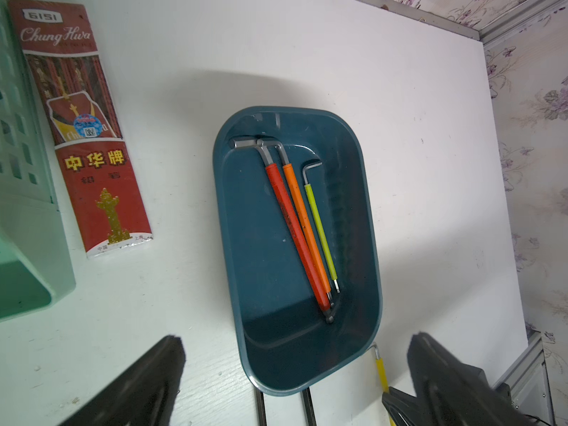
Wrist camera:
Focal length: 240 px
<question>please estimate depth for the storage box at pixel (366, 220)</question>
<answer>~27.2 centimeters</answer>
<question>Of the point at (210, 230) and the point at (462, 280), is the latter farther from the camera?</question>
<answer>yes</answer>
<question>Pick the farther one: the point at (120, 102) or the point at (31, 228).</question>
<answer>the point at (120, 102)</answer>
<question>depth of the point at (442, 67)</question>
<answer>~46.6 centimeters</answer>
<question>Tell me the distance between the camera and the point at (239, 129).</question>
<answer>~23.5 centimeters</answer>
